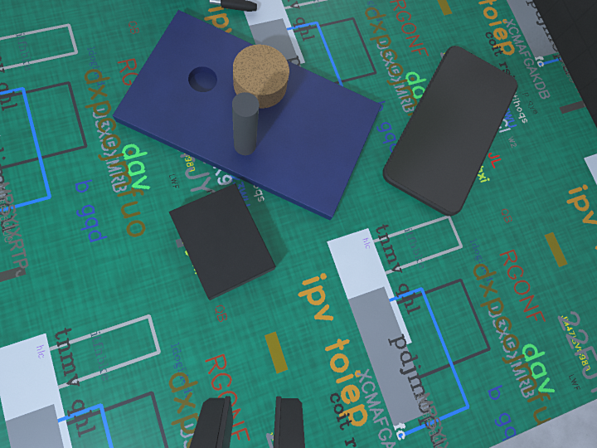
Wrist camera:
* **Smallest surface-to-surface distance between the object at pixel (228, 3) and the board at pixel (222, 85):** 23 millimetres
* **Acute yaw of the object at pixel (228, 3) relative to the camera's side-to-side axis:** 4°
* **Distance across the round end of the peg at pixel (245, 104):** 18 millimetres
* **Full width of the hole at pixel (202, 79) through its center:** 24 millimetres
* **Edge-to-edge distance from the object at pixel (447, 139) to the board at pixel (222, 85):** 24 millimetres
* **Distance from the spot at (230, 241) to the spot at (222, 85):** 133 millimetres
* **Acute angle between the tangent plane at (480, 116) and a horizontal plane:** 0°
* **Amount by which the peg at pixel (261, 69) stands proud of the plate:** 22 millimetres
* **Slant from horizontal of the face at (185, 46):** 0°
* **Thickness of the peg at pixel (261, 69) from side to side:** 45 millimetres
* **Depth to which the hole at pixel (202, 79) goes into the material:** 9 millimetres
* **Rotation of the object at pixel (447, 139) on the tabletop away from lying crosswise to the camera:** 61°
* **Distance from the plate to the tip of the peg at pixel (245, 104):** 67 millimetres
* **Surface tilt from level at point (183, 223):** 0°
